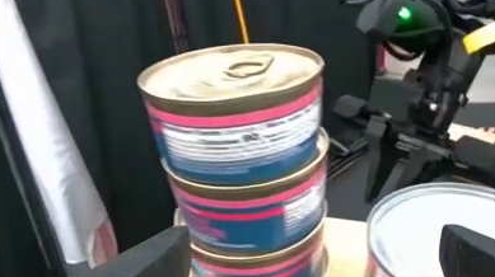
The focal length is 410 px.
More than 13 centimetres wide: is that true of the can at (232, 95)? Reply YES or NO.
NO.
